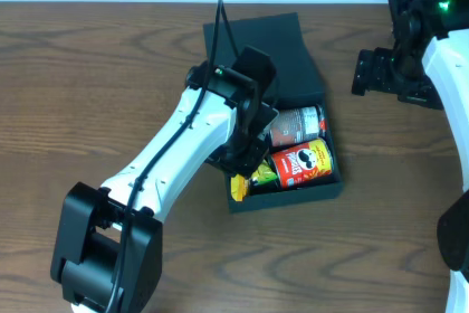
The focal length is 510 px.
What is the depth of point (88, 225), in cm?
51.5
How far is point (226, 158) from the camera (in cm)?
73.7
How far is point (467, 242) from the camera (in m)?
0.513
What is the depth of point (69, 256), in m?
0.487
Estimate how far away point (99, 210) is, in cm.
50.0
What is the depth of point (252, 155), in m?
0.759
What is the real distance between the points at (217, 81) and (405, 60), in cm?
25.0
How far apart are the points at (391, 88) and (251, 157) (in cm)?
22.7
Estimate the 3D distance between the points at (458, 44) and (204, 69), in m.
0.282
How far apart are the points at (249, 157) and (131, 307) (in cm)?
33.0
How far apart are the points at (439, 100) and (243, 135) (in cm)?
30.2
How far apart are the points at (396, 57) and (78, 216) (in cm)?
45.5
